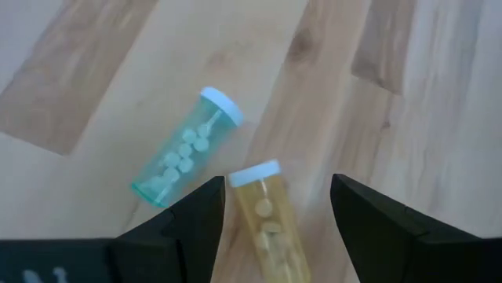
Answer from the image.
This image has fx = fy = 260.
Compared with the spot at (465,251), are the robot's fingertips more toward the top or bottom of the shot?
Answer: The robot's fingertips are closer to the top edge than the spot at (465,251).
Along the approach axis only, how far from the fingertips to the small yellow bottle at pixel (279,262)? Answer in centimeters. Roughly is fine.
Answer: Roughly 1 centimeter.
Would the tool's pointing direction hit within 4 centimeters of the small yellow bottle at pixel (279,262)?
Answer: Nope.
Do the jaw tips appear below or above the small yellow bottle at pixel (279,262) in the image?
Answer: In the image, the jaw tips are above the small yellow bottle at pixel (279,262).
